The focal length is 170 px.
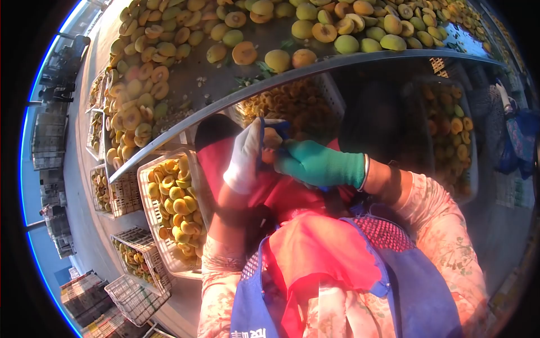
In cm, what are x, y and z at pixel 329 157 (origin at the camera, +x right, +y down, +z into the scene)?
(6.9, -2.0, 25.5)

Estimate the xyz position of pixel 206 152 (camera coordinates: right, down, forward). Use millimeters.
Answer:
(-181, -41, 375)

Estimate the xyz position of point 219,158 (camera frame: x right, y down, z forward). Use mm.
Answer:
(-146, -28, 375)

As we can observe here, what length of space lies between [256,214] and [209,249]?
0.122 metres

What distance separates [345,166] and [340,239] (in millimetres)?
107

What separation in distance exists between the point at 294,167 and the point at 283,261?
139mm

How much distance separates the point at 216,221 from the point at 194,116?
0.763ft

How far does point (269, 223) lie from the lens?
0.324m

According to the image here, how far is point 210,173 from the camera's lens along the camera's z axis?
389mm

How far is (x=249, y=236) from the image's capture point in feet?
1.006

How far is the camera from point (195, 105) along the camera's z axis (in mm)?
382

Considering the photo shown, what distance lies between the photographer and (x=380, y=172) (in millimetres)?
236

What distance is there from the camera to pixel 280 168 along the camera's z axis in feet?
0.927

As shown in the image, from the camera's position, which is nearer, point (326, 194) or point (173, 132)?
point (326, 194)

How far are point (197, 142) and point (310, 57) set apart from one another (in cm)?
34.5

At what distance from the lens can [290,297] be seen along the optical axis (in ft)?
0.459

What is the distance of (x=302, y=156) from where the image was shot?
0.853ft

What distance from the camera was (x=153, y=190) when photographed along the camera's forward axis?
1.838 feet

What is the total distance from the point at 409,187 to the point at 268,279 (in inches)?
9.88
